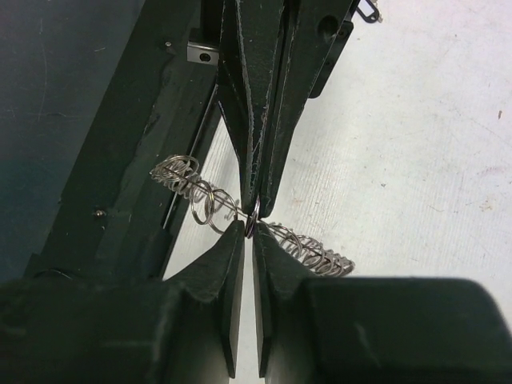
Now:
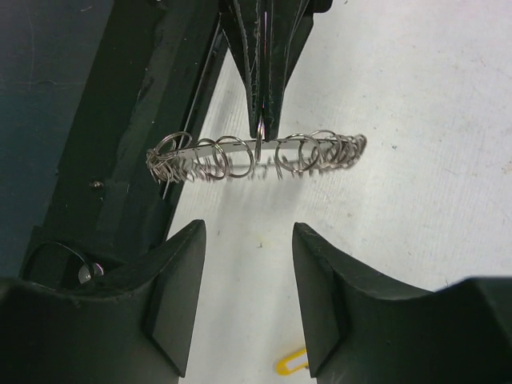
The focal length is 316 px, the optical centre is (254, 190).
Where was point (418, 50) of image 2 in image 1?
[402, 99]
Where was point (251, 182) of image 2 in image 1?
hidden
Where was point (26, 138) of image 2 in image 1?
[31, 167]
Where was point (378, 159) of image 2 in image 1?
[369, 196]
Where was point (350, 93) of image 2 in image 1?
[342, 134]
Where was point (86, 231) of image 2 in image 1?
[85, 259]
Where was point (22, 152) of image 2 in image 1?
[26, 180]
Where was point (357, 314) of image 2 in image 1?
on the gripper
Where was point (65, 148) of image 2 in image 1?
[69, 177]
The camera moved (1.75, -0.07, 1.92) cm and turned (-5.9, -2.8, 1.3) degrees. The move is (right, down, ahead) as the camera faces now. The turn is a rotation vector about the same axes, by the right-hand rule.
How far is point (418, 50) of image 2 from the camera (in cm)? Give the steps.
Same point in image 1: (402, 99)
Lens distortion: small
Corrected for the turn = (402, 99) rotated by (5.9, 2.8, -1.3) degrees = (425, 56)
Disparity in x = 425 - 418 = 7 px, too small to triangulate
Depth by eye ≈ 36.8 cm
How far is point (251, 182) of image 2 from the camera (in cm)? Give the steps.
Same point in image 1: hidden, so can't triangulate
Depth by eye ≈ 36.7 cm
